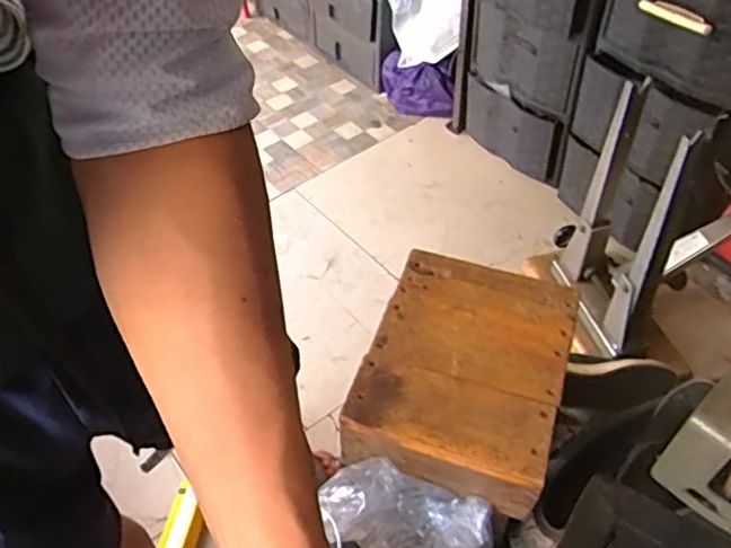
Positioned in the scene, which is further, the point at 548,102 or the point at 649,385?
the point at 548,102

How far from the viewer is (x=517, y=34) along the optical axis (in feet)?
5.004

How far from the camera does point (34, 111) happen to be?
1.294 feet

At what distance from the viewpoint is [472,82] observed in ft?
5.674

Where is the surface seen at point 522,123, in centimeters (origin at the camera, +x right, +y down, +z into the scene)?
(39.7, -38.0, 164.0)

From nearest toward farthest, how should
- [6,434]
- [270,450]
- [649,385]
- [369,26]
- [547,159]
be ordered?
[270,450]
[6,434]
[649,385]
[547,159]
[369,26]

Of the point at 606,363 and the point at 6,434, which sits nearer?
the point at 6,434

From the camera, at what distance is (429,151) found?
1842mm

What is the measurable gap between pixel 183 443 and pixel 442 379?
0.591 meters

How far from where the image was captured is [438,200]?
1.701 m

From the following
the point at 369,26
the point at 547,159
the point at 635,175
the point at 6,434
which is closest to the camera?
the point at 6,434

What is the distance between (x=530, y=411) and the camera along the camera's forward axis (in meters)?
0.802

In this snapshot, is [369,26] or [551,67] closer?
[551,67]

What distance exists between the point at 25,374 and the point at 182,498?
2.587 feet

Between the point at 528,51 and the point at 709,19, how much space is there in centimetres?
44.7

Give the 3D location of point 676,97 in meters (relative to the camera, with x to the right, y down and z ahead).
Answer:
(0.600, -0.341, 1.256)

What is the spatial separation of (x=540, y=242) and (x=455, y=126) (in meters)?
0.497

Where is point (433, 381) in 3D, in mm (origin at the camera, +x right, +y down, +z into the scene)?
(88, 138, 834)

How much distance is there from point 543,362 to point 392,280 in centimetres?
69.0

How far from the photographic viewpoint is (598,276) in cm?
133.5

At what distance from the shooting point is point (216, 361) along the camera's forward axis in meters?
0.268

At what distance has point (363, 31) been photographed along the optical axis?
198.4 centimetres

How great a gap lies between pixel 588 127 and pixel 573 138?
0.064 meters
